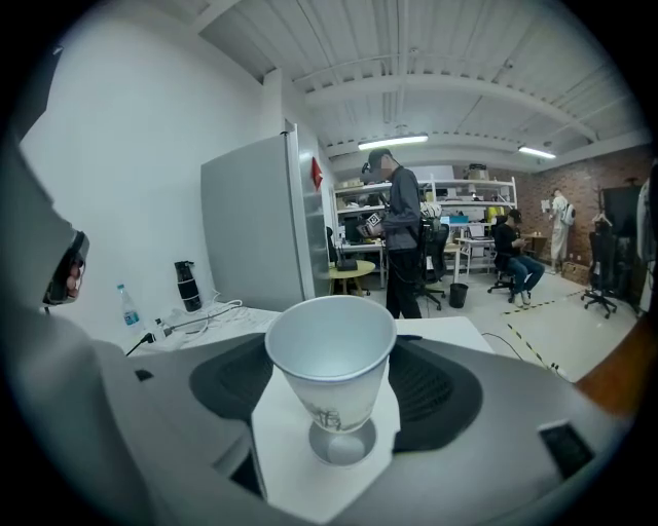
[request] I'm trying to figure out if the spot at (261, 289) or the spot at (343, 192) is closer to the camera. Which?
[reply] The spot at (261, 289).
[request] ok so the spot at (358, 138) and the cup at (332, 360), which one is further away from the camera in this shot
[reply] The spot at (358, 138).
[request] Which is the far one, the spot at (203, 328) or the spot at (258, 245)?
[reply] The spot at (258, 245).
